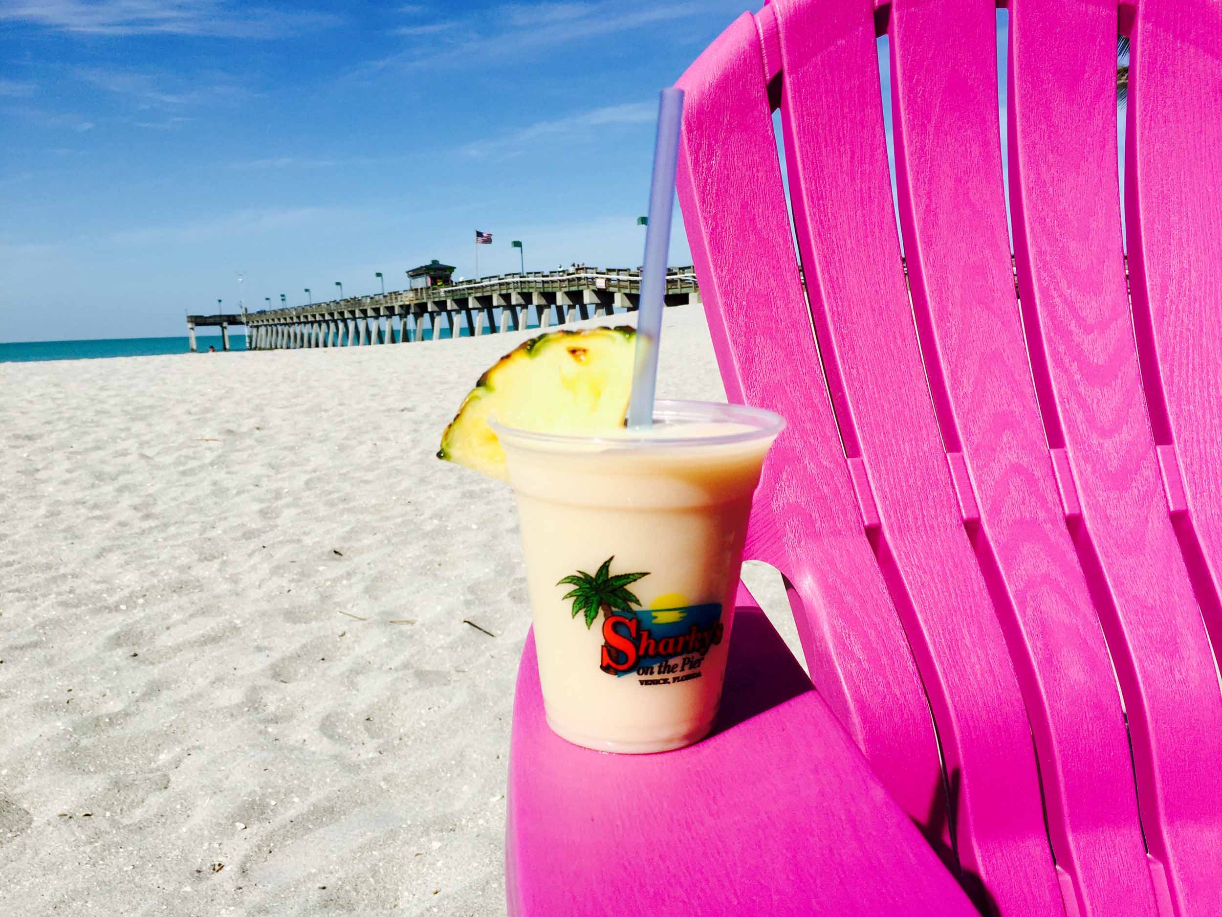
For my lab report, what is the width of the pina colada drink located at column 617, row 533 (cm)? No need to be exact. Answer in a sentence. The real-world width of the pina colada drink located at column 617, row 533 is close to 8 centimeters.
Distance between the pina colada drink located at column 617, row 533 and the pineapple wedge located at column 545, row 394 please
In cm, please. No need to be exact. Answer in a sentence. Going straight from the pina colada drink located at column 617, row 533 to the pineapple wedge located at column 545, row 394 covers 6 centimeters.
